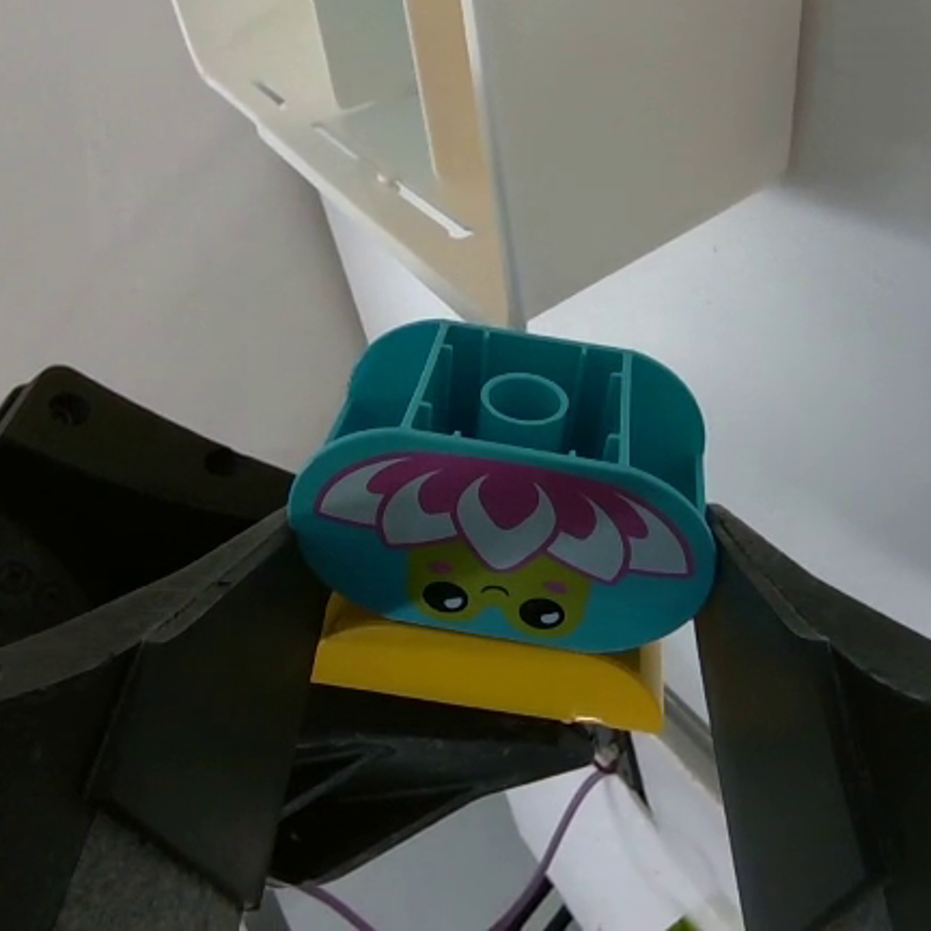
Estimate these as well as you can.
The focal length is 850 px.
For the teal rounded plastic block seen at (503, 488), is its width over 3.7 cm?
yes
